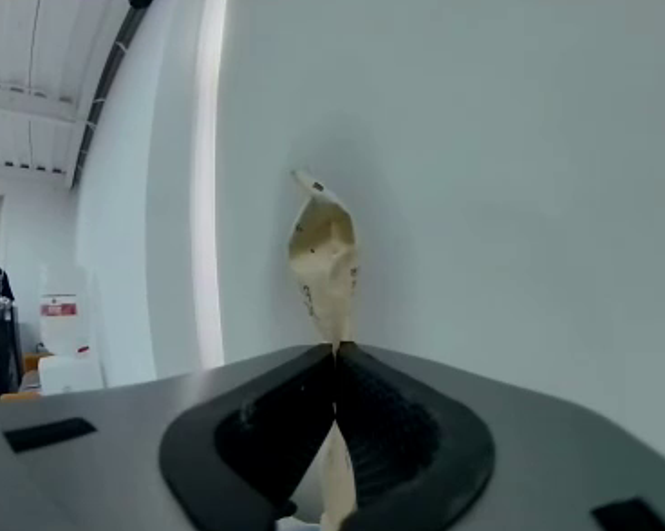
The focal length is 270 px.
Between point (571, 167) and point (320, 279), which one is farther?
point (571, 167)

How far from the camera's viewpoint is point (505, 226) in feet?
0.894

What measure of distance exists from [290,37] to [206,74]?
1.128 feet

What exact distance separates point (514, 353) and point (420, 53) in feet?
1.353

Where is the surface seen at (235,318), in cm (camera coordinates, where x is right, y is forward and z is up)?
(-20.9, 58.9, -12.0)

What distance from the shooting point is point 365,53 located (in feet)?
1.160

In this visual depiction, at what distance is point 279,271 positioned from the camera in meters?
0.492

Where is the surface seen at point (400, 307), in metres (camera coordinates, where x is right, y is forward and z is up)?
(0.088, 0.357, -0.057)

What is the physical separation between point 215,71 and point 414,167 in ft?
2.331

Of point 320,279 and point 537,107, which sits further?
point 537,107

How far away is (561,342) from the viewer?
0.805 feet

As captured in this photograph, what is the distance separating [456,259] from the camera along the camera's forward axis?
309 mm

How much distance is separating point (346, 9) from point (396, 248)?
0.451m

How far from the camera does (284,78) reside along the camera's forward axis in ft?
1.533

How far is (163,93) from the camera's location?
0.545m

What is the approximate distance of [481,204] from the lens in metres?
0.286

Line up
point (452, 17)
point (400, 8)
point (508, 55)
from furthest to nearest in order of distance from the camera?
point (400, 8) > point (452, 17) > point (508, 55)

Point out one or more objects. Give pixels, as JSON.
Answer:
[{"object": "pouch", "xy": [324, 251]}]
